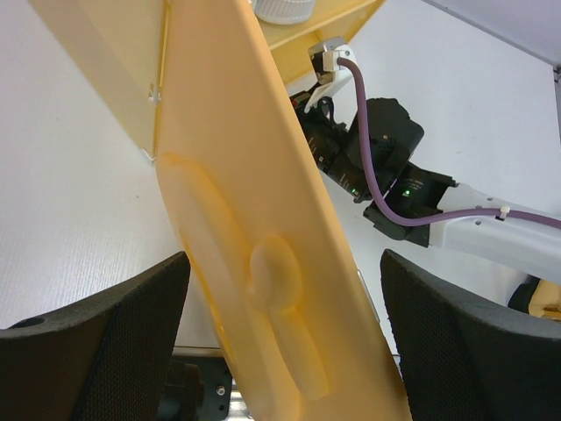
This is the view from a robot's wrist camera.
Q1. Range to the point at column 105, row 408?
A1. 0.085 meters

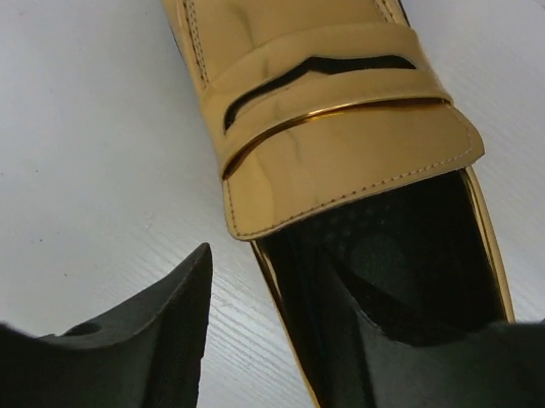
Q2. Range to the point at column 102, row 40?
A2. 0.186 meters

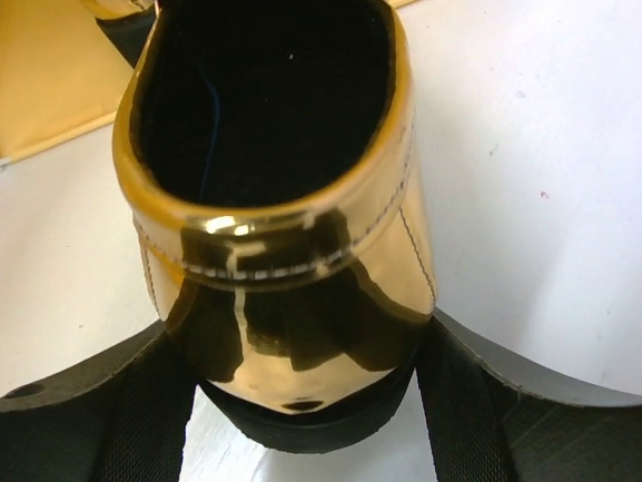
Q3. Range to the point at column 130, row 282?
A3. 0.217 meters

